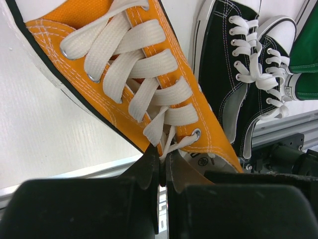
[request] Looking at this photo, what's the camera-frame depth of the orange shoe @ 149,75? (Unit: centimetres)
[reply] The camera is 10.7 centimetres from the orange shoe @ 149,75.
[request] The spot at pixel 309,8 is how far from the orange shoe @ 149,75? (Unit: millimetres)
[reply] Somewhere around 431 millimetres.
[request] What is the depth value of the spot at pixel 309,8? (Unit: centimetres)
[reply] Roughly 36.7 centimetres.
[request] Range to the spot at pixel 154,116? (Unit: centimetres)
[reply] The camera is 11.3 centimetres from the spot at pixel 154,116.
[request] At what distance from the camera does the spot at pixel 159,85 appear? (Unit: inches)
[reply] 4.4 inches.
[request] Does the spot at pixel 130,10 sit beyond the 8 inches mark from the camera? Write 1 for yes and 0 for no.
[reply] 0
